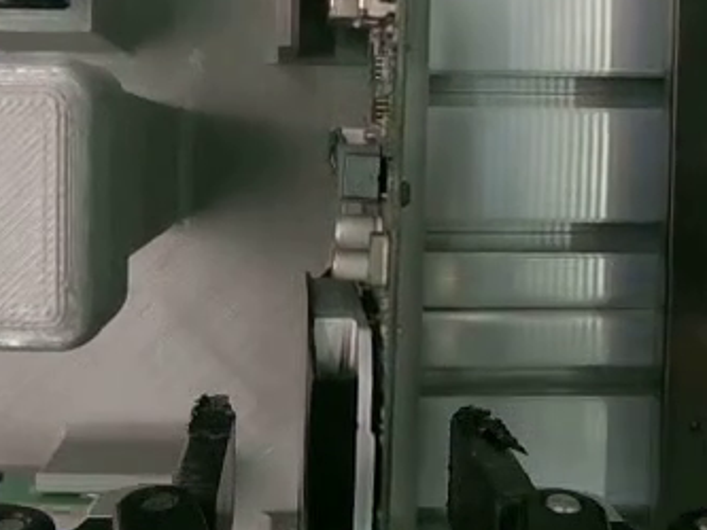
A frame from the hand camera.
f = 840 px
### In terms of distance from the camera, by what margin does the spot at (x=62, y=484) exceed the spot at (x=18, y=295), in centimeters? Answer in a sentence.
The camera's distance to the spot at (x=62, y=484) is greater than its distance to the spot at (x=18, y=295) by 12.4 cm.

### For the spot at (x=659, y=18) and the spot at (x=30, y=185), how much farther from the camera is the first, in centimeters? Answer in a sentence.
With the spot at (x=30, y=185) set to zero depth, the spot at (x=659, y=18) sits at 14.7 cm.

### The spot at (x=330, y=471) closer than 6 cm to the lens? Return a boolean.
false

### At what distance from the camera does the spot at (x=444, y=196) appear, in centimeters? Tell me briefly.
The spot at (x=444, y=196) sits 22.8 cm from the camera.

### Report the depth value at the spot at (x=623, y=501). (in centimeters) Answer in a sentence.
The distance from the camera to the spot at (x=623, y=501) is 24.2 cm.

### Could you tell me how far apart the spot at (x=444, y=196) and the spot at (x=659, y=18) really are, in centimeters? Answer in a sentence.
The 3D distance between the spot at (x=444, y=196) and the spot at (x=659, y=18) comes to 7.5 cm.

